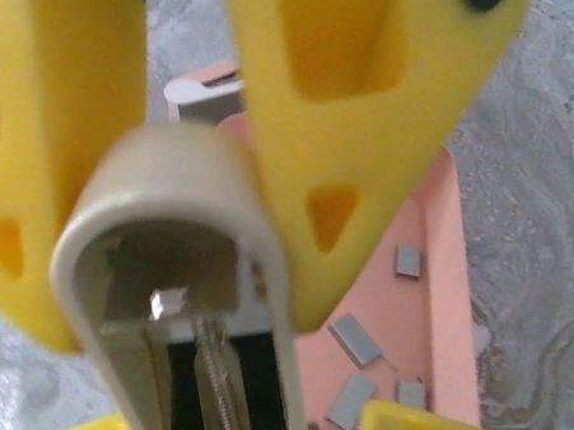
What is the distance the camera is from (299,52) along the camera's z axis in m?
0.048

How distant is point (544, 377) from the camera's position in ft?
0.794

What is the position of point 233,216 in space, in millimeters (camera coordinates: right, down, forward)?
(-5, 0, 42)

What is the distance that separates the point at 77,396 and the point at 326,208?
8.51 inches

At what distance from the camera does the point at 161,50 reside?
398mm

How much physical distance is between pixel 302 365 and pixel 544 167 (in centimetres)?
21.5

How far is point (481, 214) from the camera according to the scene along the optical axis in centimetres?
30.6

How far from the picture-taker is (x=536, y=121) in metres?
0.364

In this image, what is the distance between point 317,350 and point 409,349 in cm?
4.5

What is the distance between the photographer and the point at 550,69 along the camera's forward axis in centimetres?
40.5

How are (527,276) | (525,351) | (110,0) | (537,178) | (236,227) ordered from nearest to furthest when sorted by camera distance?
(236,227)
(110,0)
(525,351)
(527,276)
(537,178)

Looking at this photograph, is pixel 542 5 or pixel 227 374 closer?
pixel 227 374

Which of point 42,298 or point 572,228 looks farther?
point 572,228

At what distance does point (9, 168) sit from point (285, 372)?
3.5 centimetres

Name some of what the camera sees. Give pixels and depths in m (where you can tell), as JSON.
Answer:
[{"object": "pink tray", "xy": [446, 317], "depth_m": 0.231}, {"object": "stapler", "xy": [180, 227]}]

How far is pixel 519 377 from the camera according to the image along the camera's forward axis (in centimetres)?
24.1

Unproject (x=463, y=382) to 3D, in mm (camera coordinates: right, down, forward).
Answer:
(70, 67, 199)

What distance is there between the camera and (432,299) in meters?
0.254
